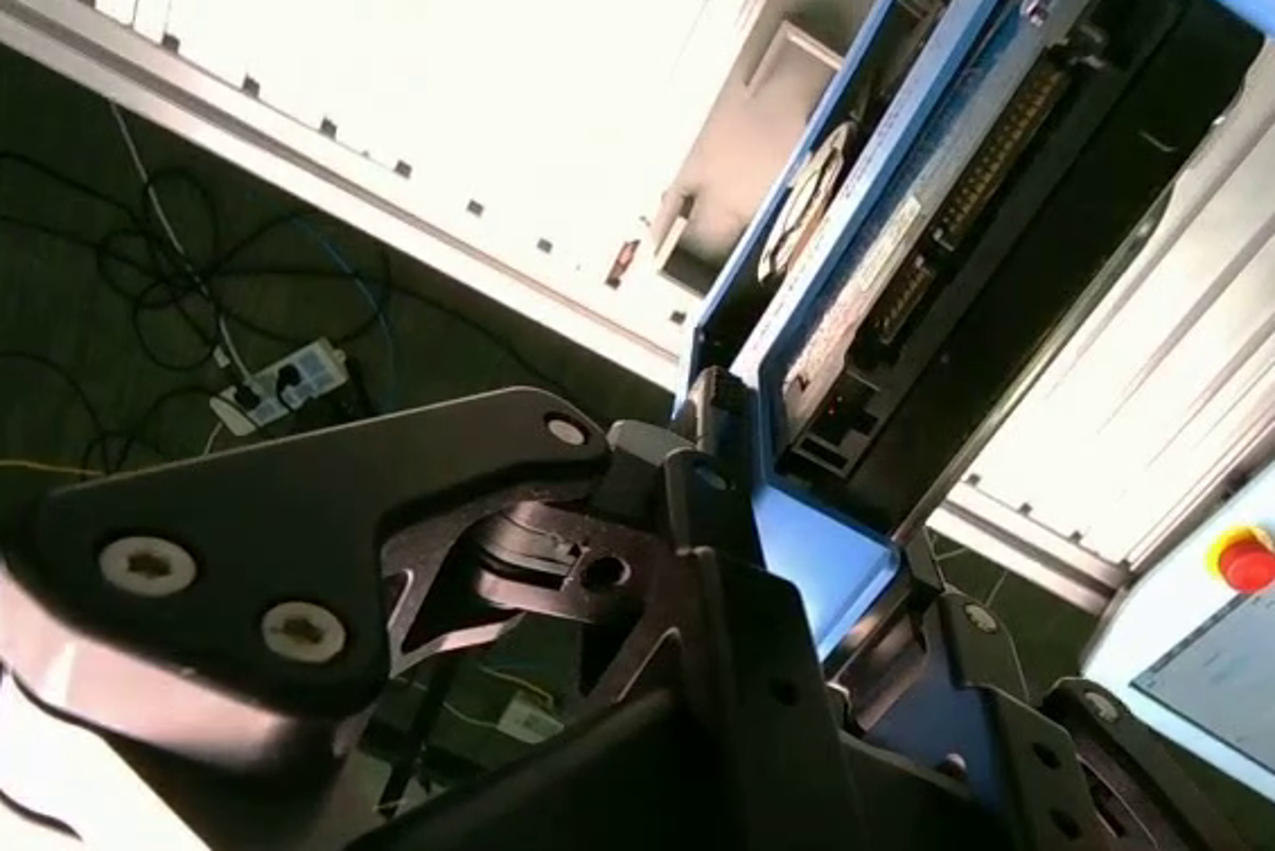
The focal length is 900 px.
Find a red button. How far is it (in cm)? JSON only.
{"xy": [1249, 565], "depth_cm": 49.2}
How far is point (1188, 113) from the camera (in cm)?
10.9
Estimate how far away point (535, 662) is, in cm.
166.9
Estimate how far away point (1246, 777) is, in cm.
60.2
